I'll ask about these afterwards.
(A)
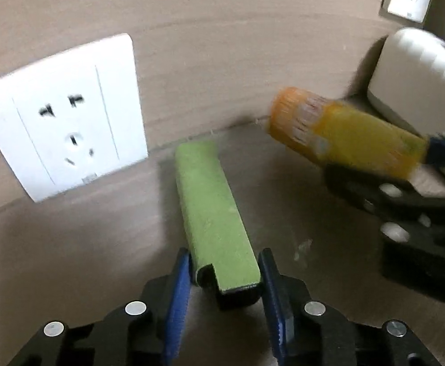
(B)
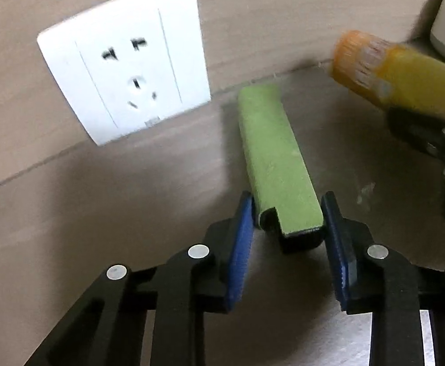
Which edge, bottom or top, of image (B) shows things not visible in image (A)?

bottom

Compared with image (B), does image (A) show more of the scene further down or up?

up

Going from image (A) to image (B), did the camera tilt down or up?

down

